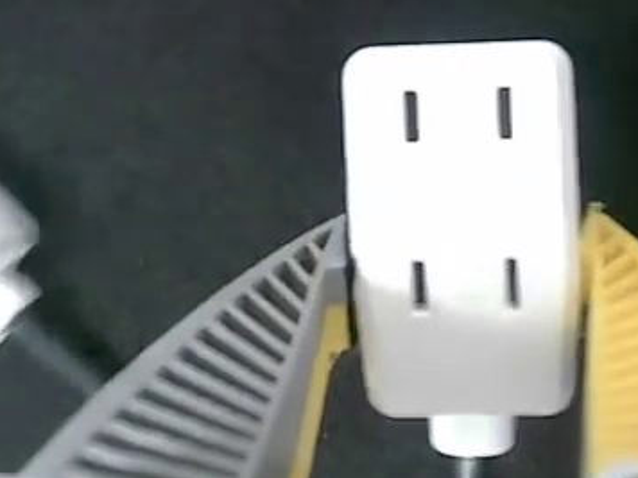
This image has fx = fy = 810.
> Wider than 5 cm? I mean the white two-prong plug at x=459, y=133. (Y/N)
N
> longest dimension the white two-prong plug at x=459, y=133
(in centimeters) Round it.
About 6 cm
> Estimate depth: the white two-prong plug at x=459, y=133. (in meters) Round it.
About 0.11 m
